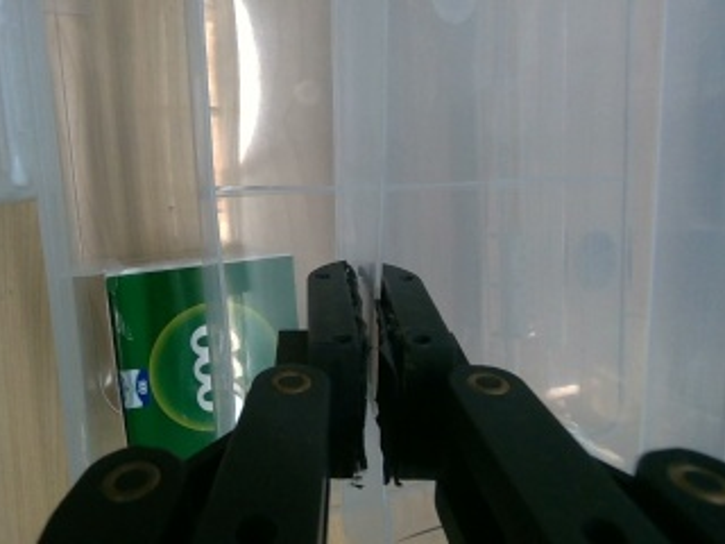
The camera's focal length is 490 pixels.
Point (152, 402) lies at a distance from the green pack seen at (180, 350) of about 2.3 centimeters.
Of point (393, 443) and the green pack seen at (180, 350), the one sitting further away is the green pack seen at (180, 350).
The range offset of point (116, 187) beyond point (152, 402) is 6.0 centimeters.
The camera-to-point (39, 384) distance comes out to 23.3 centimeters.
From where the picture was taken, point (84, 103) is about 23.4 centimeters away.
